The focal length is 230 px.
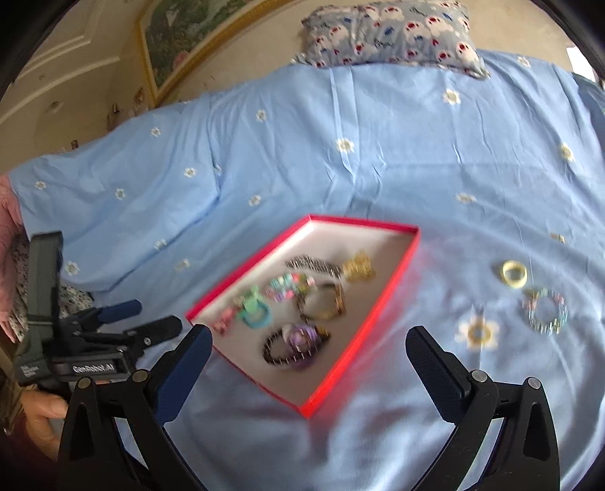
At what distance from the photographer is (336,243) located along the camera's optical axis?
0.376 meters

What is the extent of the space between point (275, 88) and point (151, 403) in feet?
2.638

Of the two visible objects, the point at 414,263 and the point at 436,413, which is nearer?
the point at 436,413

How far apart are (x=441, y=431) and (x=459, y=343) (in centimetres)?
8.9

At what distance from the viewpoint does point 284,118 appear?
0.609 metres

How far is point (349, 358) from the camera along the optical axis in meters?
0.188

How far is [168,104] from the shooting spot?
116.4cm

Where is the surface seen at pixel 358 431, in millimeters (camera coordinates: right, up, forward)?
(37, -126, 132)

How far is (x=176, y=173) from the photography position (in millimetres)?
762

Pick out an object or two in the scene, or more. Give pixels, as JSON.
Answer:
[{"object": "pale beaded bracelet", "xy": [545, 309]}, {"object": "yellow ring", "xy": [514, 273]}, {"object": "patterned pillow", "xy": [389, 34]}]

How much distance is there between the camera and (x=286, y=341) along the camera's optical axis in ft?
0.745

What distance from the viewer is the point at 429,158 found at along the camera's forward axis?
1.482 feet

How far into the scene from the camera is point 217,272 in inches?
14.93

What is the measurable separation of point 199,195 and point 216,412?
79.2 centimetres

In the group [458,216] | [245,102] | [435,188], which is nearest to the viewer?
[458,216]

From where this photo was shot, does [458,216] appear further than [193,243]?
No

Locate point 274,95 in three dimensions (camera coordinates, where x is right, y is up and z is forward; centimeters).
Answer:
(-10.6, 51.9, 60.1)

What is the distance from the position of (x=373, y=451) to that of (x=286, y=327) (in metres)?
0.154
